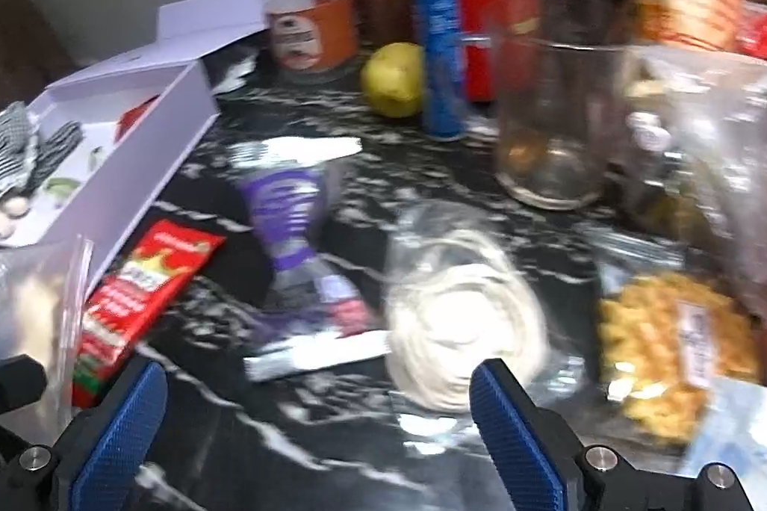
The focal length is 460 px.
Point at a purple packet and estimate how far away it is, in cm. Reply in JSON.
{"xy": [313, 320], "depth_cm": 20.7}
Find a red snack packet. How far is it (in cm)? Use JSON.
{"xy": [131, 296], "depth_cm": 25.7}
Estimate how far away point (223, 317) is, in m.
0.248
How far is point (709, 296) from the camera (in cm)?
15.6
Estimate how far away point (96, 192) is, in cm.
28.0
